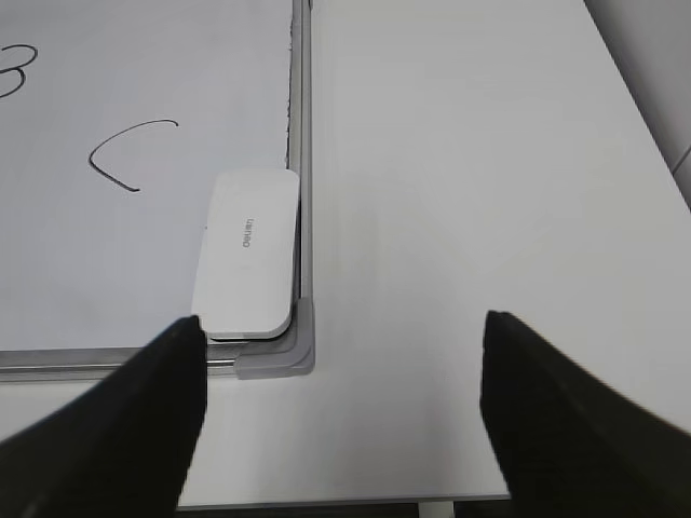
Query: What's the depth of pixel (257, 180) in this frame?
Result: Around 38 centimeters.
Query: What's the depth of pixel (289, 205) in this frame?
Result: Around 37 centimeters.
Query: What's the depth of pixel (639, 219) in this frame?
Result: Around 40 centimeters.
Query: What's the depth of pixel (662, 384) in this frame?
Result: Around 33 centimeters.
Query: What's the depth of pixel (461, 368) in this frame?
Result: Around 34 centimeters.
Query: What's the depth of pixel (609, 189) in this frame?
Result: Around 42 centimeters.
